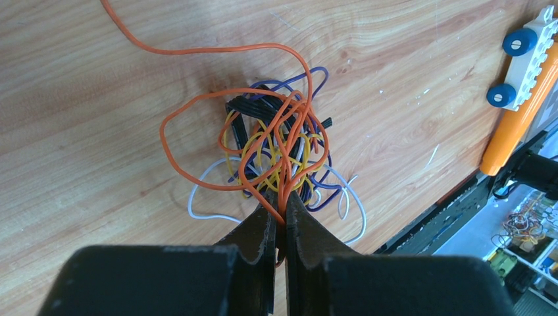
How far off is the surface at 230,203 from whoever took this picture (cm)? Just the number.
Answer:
20
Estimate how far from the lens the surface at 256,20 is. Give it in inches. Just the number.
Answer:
6
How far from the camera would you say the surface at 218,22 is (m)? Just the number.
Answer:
0.14
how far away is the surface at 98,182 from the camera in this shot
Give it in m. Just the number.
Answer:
0.14
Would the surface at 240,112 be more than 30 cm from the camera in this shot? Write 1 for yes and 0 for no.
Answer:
0
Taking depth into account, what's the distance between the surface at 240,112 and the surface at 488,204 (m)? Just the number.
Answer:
0.65
